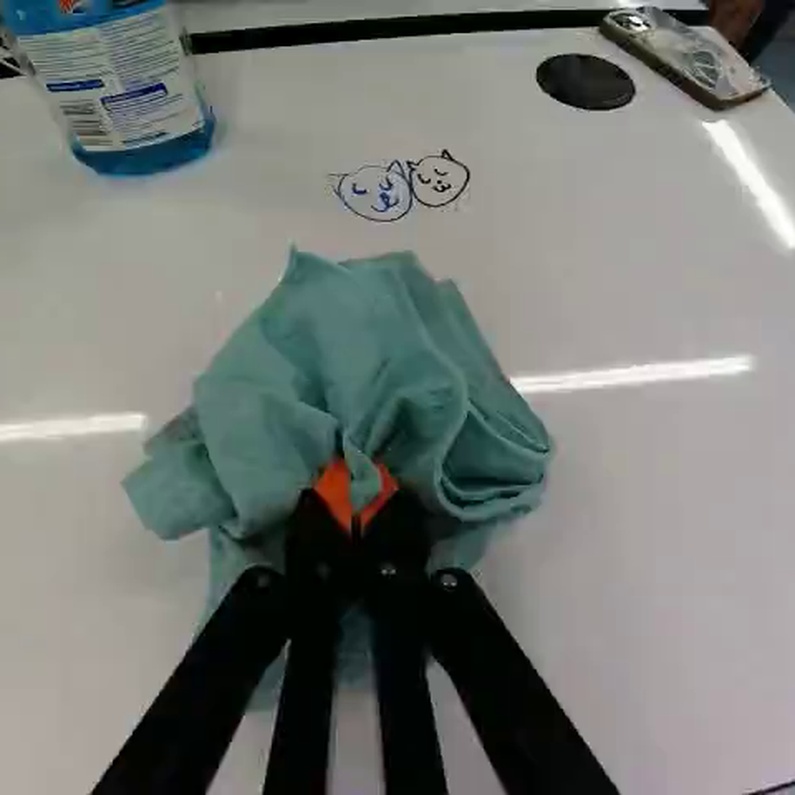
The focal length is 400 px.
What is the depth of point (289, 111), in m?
0.343
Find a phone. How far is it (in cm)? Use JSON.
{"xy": [704, 65], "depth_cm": 35.6}
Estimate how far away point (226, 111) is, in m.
0.344
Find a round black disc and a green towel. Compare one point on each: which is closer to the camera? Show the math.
Round black disc: pixel (582, 81), depth ≈ 35.9 cm
Green towel: pixel (365, 363), depth ≈ 15.2 cm
Comparison: 15.2 < 35.9
Closer: green towel
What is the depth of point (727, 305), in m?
0.261
